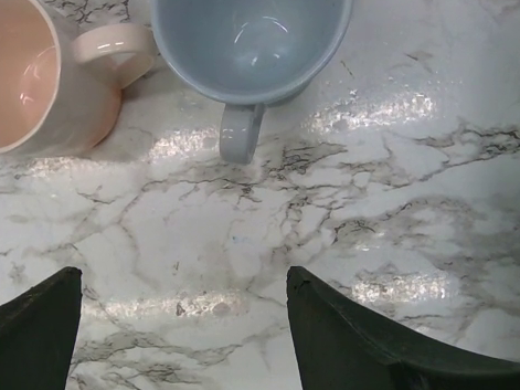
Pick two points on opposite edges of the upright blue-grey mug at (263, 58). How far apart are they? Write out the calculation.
Actual size ≈ 7.1 cm
Opposite edges: (163, 58), (330, 58)
Apparent size = 330 - 163 = 167 px
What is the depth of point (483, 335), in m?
0.26
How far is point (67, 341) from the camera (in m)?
0.13
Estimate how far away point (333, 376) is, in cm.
9.6
